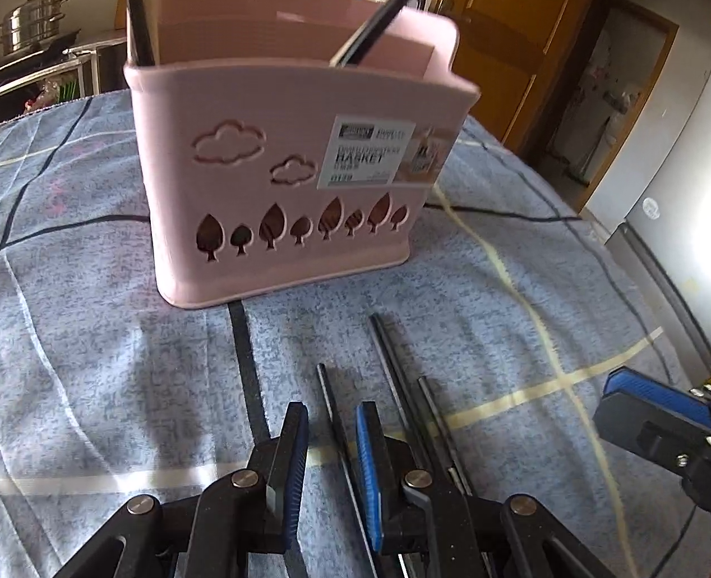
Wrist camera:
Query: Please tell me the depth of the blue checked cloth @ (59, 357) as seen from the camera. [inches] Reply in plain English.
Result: It's about 4.3 inches away.
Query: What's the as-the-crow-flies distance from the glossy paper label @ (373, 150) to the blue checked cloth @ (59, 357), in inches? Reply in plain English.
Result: Close to 6.5 inches.
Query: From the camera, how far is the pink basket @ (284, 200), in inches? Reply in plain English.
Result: Close to 5.4 inches.
